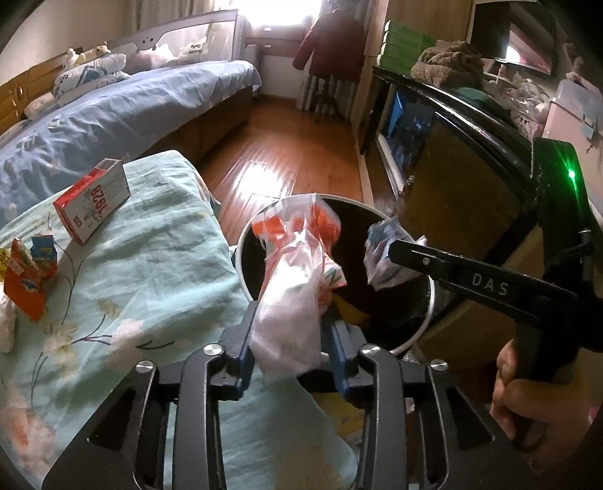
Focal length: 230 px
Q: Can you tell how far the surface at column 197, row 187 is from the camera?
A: 9.6 in
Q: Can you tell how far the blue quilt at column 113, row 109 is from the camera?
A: 16.7 in
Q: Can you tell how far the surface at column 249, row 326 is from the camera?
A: 3.6 in
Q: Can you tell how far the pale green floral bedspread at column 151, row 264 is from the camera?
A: 6.4 in
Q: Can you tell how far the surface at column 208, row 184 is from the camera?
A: 40.7 in
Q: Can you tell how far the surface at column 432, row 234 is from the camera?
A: 15.6 in
